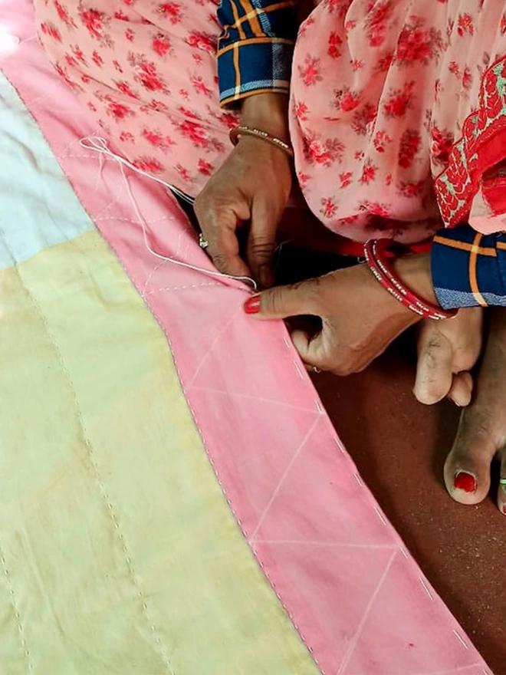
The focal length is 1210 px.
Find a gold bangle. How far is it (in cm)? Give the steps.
Location: (261, 137)
Endpoints: (231, 130), (293, 150)
Apparent size = √((293 − 231)² + (150 − 130)²) = 65 px
True size ≈ 5.3 cm
Distance from the camera = focal length × true size ÷ apparent size = 1210 × 5.3 ÷ 65 = 98.7 cm
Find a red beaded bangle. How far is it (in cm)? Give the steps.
Location: (398, 285)
Endpoints: (363, 247), (437, 320)
Apparent size = √((437 − 363)² + (320 − 247)²) = 104 px
True size ≈ 7.7 cm
Distance from the camera = focal length × true size ÷ apparent size = 1210 × 7.7 ÷ 104 = 89.6 cm
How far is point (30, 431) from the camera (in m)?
0.93
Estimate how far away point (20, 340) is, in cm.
98.2
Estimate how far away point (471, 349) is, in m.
1.02
